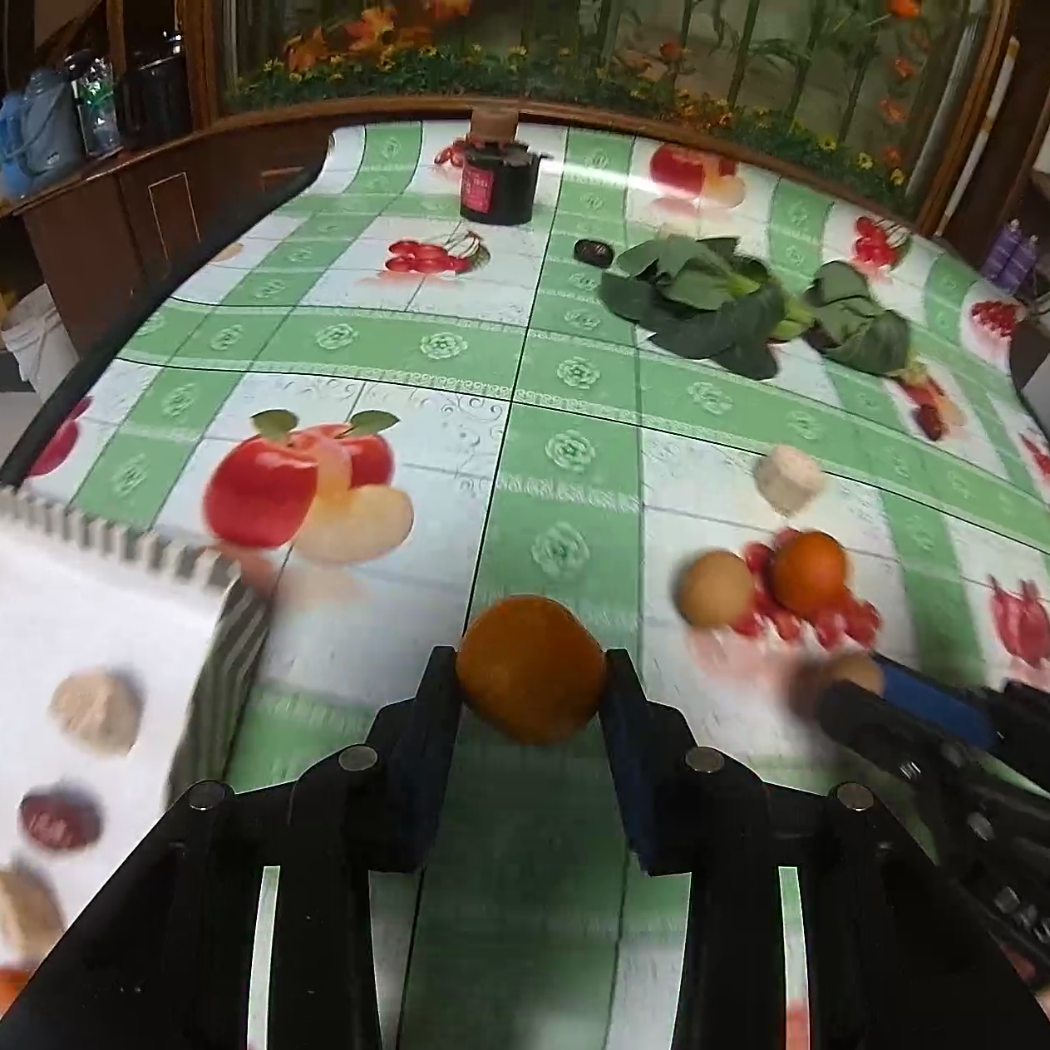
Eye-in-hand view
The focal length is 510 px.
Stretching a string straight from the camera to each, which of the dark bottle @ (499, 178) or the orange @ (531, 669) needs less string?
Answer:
The orange.
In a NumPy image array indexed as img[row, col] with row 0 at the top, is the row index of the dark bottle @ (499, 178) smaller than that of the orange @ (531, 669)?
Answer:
Yes.
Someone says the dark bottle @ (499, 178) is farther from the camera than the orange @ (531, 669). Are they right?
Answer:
Yes.
